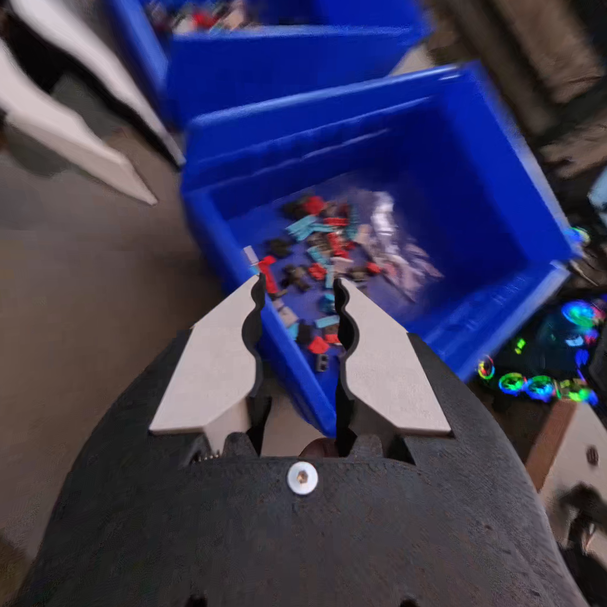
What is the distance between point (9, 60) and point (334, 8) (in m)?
0.415

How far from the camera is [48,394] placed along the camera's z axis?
0.654 ft

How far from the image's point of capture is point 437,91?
0.835 ft

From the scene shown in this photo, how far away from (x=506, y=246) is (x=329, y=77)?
27.5 centimetres

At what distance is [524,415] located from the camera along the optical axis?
58.99 inches

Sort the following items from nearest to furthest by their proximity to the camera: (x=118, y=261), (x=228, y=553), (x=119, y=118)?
1. (x=228, y=553)
2. (x=119, y=118)
3. (x=118, y=261)

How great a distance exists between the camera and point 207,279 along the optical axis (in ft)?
0.834

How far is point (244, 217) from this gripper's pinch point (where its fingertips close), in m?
0.130

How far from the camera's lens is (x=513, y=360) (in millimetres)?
1224

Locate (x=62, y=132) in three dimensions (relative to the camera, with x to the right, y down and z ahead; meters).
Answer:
(-0.118, -0.084, 0.124)

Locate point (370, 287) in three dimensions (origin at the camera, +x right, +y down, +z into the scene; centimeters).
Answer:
(7.3, -1.8, 28.1)

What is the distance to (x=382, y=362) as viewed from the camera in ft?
0.270

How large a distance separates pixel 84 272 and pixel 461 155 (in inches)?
15.46

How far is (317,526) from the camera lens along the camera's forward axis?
4.4 cm

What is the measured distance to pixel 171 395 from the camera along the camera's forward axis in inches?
2.75

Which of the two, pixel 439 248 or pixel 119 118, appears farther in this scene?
pixel 439 248

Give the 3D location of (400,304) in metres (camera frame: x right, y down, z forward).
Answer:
(0.111, 0.002, 0.290)

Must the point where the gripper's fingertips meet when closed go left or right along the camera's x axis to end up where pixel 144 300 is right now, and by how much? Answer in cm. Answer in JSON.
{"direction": "left", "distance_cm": 14.4}

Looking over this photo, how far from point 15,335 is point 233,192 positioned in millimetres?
203

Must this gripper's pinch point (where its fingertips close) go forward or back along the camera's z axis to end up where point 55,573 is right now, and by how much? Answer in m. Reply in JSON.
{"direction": "back", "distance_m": 0.111}

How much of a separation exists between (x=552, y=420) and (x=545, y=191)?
0.417 metres

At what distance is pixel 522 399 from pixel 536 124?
4.578 feet

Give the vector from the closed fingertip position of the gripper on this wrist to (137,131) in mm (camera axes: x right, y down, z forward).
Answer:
(-108, -100, 16)

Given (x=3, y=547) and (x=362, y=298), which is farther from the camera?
(x=3, y=547)

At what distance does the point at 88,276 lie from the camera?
22.0 cm

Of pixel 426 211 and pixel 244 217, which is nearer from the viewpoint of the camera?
pixel 244 217

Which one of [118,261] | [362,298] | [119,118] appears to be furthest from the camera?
[118,261]
